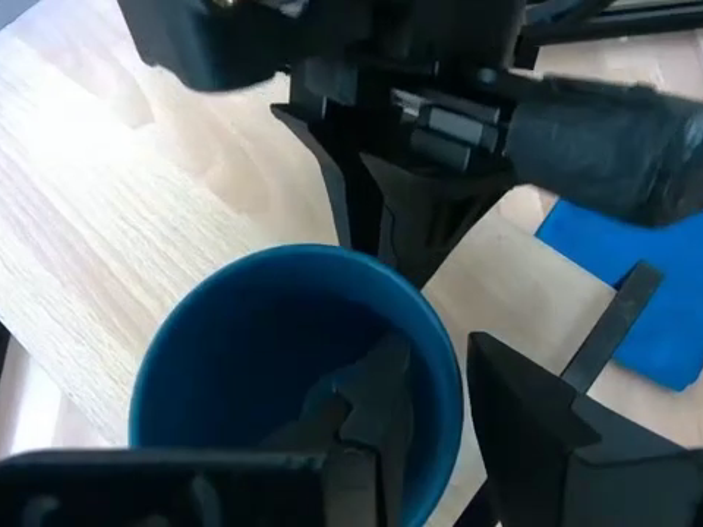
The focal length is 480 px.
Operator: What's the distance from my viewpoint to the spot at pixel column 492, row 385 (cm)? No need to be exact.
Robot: 8 cm
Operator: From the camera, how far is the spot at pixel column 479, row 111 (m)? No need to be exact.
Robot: 0.12 m
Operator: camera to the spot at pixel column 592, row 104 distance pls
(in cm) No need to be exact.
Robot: 9 cm
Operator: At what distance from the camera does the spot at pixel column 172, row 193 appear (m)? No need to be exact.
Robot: 0.27 m
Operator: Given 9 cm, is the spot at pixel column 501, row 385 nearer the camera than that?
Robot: yes
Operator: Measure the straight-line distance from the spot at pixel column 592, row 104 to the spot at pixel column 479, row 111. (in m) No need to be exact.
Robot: 0.03 m
